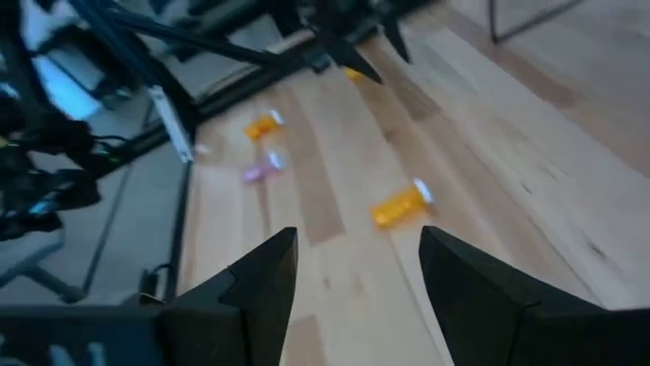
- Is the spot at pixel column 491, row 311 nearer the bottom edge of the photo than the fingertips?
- Yes
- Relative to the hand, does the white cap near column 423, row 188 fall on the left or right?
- Right
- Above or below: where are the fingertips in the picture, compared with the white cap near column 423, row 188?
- Below
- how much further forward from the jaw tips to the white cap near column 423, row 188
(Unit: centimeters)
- 21.9 centimeters
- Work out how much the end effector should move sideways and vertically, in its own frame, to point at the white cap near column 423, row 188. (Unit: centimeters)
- Right: 8.5 centimeters; down: 6.7 centimeters
